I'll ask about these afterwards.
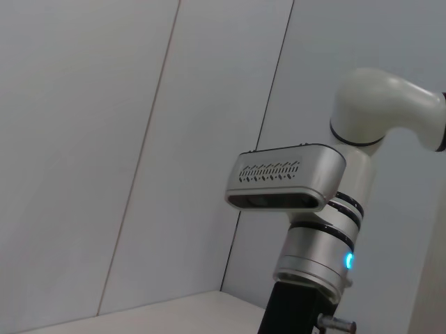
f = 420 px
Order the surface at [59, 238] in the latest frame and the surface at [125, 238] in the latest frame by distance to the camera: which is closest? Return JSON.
{"answer": "surface at [59, 238] in the latest frame"}

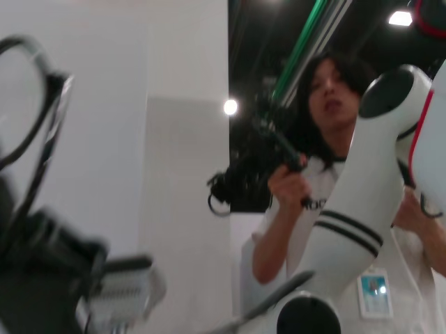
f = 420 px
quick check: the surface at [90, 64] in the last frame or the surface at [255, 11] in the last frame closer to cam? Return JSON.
{"answer": "surface at [90, 64] in the last frame"}

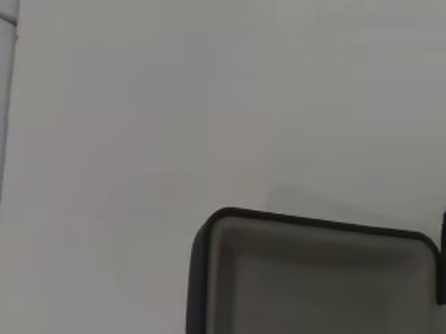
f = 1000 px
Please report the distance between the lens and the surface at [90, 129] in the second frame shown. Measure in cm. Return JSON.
{"answer_cm": 83.9}

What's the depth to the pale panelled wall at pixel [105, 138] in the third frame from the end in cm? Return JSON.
{"answer_cm": 54.7}

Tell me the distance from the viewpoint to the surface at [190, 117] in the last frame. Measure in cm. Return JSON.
{"answer_cm": 34.9}

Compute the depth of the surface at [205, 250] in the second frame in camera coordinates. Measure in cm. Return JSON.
{"answer_cm": 164.9}

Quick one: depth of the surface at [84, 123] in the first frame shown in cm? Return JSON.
{"answer_cm": 51.3}

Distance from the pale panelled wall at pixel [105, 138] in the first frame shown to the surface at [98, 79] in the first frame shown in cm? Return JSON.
{"answer_cm": 7.6}

